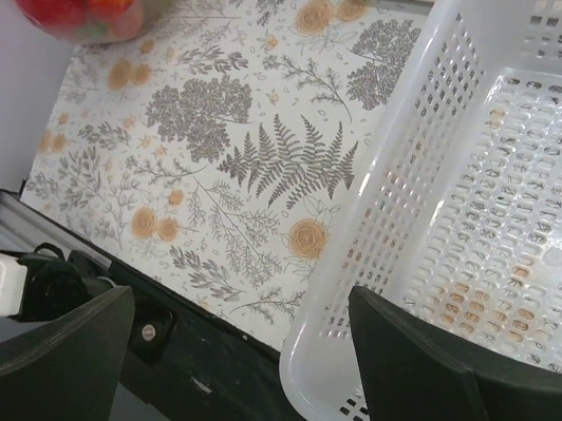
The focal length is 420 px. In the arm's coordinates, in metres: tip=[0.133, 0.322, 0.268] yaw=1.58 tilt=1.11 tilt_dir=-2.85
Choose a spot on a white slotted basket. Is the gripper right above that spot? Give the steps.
White slotted basket: at (460, 228)
Going straight down, the gripper lands at: (384, 305)
Error right in the picture ≈ 0.066 m
Error up in the picture ≈ 0.062 m
Picture right, in the arm's axes = (cos(yaw), sin(yaw)) = (cos(1.58), sin(1.58)) = (-0.009, 1.000)
Picture up, in the arm's axes = (-sin(yaw), cos(yaw)) = (-1.000, -0.009)
Move = error right · picture right + error up · picture up = 0.066 · (-0.009, 1.000) + 0.062 · (-1.000, -0.009) = (-0.063, 0.065) m
Goal = tip + move = (0.133, 0.322) + (-0.063, 0.065) = (0.070, 0.387) m
Distance to move = √((-0.063)² + 0.065²) = 0.091 m
Lined up (within 0.02 m)? 0.091 ≥ 0.02, so no
